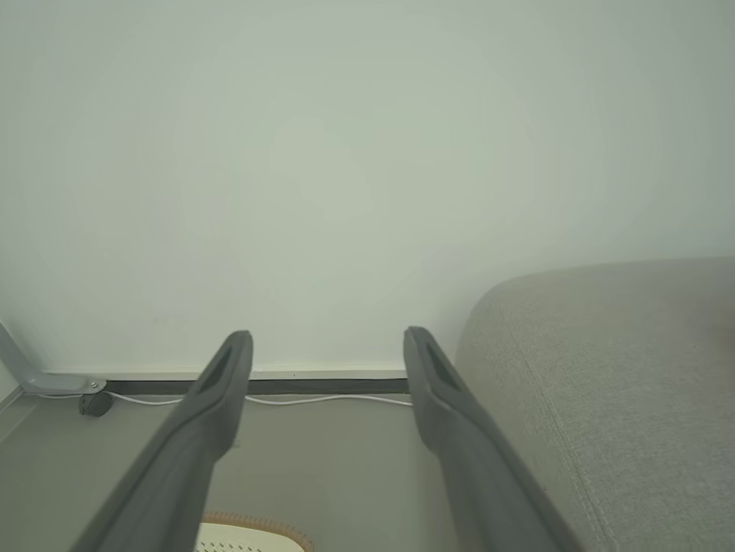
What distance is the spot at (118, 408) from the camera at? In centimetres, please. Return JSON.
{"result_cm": 79.8}
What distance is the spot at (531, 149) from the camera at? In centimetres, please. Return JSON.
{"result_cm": 57.5}
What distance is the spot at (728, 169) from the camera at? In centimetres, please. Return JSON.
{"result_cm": 58.1}
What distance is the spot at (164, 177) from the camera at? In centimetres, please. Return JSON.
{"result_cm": 59.9}
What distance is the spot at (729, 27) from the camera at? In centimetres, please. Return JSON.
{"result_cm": 49.8}
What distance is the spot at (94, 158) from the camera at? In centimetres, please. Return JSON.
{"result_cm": 58.3}
